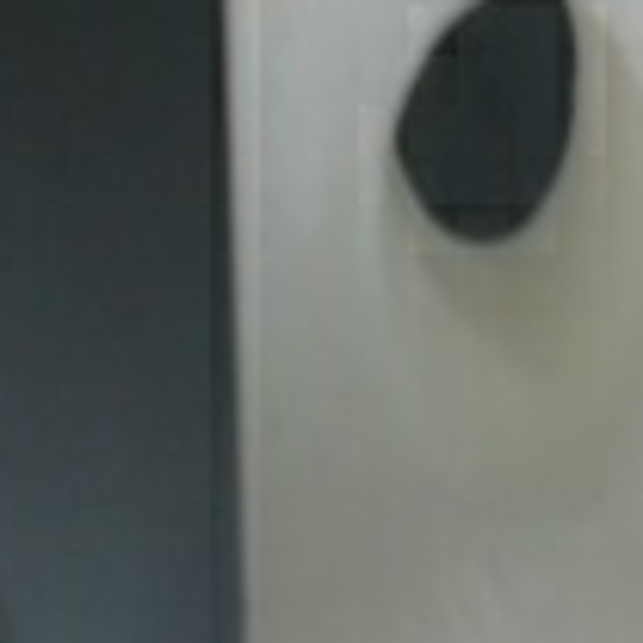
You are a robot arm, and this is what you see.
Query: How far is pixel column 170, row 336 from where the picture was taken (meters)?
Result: Close to 0.205 m.
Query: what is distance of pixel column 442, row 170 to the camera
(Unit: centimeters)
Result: I'd say 19.7 cm.
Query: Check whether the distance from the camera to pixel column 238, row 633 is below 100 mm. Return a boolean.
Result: False
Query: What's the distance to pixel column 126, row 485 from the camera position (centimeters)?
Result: I'd estimate 21.0 cm.
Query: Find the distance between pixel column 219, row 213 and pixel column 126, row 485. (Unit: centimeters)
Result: Around 3.9 cm.
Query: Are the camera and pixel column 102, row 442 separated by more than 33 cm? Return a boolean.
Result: False
